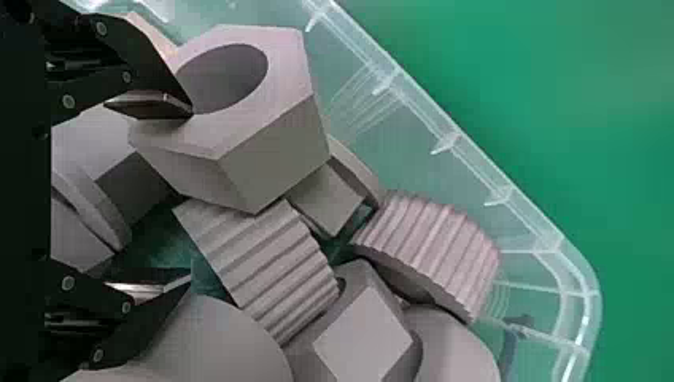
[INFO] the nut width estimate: 95mm
